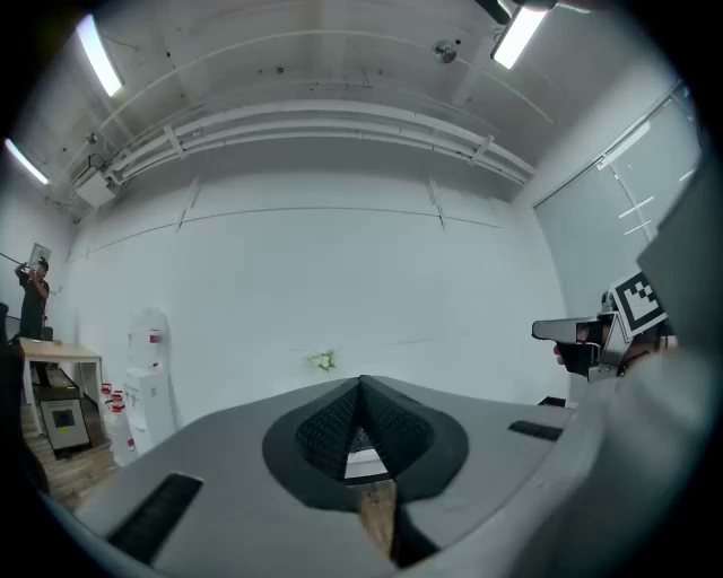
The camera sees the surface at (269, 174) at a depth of 137.7 cm.
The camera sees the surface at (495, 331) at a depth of 129.7 cm.
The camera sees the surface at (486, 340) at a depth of 125.9 cm.
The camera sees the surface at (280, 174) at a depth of 139.2 cm.
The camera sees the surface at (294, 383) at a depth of 97.7 cm.
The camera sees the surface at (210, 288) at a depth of 103.5 cm.
